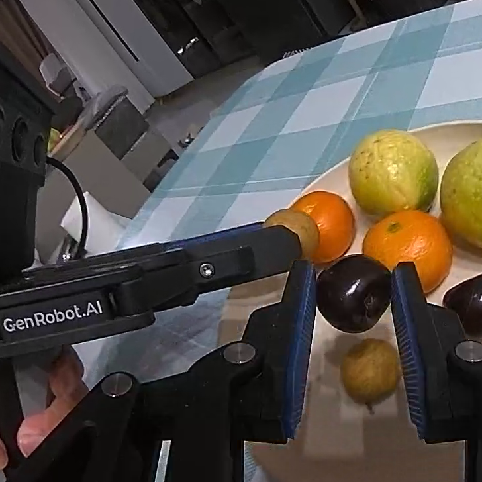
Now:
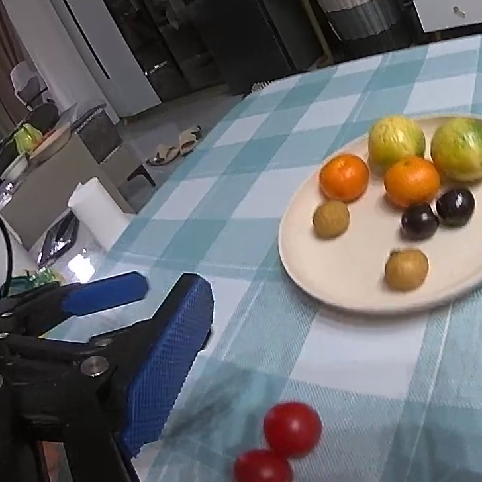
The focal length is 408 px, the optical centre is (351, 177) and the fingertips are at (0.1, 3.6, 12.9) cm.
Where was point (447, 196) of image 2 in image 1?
[463, 290]
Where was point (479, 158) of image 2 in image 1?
out of view
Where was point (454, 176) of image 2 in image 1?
[479, 245]
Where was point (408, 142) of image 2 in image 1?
[405, 181]
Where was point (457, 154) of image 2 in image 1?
[481, 216]
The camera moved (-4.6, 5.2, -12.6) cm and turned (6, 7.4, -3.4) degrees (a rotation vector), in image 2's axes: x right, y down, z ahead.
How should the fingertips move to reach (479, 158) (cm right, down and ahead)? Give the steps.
Match in image 1: out of view, so can't triangulate
Estimated depth ≈ 28.7 cm
Right of the camera ≈ 9.3 cm
Down from the camera ≈ -1.4 cm
Offset = (right, down, depth) - fingertips = (9.3, -1.4, 28.7) - (0.1, 3.6, 12.9) = (9.2, -5.0, 15.8) cm
Between the fingers? no
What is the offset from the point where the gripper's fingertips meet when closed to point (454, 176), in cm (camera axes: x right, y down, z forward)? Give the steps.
Match in image 1: (479, 245)
Lens distortion: small
Without the rotation = (479, 245) rotated by (-6, -7.4, 3.4) degrees = (420, 293)
Parallax in y = 293 - 176 = 117 px
Pixels from centre = 293 - 177 = 116 px
Depth = (focal length × move down - pixels from centre × move ahead) / parallax = (408 × 5.2 - 116 × (-12.6)) / 117 = (2121.6 - (-1461.6)) / 117 = 3583.2 / 117 = 30.6 cm
Right of the camera ≈ 7.9 cm
Down from the camera ≈ -0.1 cm
Offset = (right, down, depth) - fingertips = (7.9, -0.1, 30.6) - (0.1, 3.6, 12.9) = (7.8, -3.7, 17.7) cm
Between the fingers? no
